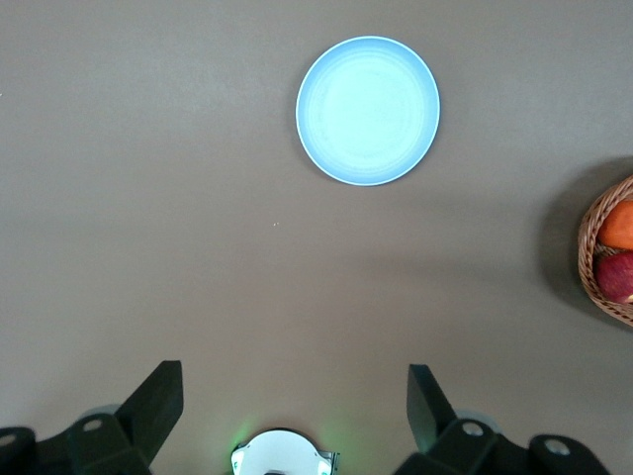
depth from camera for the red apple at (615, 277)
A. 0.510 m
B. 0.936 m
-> A. 0.510 m
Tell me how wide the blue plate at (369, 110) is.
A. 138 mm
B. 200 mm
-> B. 200 mm
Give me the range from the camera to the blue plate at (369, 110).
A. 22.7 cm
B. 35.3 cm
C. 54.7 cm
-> C. 54.7 cm
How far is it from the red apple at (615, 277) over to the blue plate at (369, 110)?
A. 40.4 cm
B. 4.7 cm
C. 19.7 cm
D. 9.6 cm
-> A. 40.4 cm
